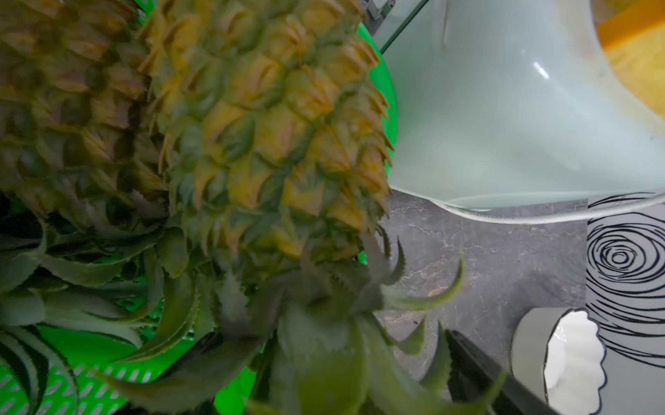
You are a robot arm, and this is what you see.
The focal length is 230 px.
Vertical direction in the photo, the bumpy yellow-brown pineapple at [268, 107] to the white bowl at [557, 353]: down.
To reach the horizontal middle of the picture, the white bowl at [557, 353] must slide left.
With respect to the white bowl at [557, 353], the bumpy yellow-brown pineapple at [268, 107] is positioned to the left in the frame.
